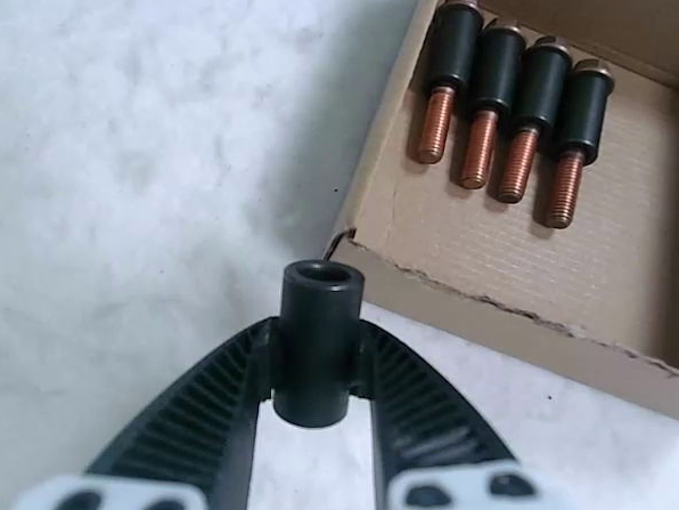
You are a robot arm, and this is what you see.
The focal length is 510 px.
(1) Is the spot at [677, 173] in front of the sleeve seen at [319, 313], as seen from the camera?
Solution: No.
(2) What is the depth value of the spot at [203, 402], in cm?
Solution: Depth: 9.8 cm.
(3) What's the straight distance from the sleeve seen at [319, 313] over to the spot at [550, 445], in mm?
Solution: Roughly 108 mm.
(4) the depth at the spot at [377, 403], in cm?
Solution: 9.9 cm from the camera.
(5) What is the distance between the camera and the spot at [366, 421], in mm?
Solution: I'd say 167 mm.
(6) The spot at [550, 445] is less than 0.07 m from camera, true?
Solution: No.
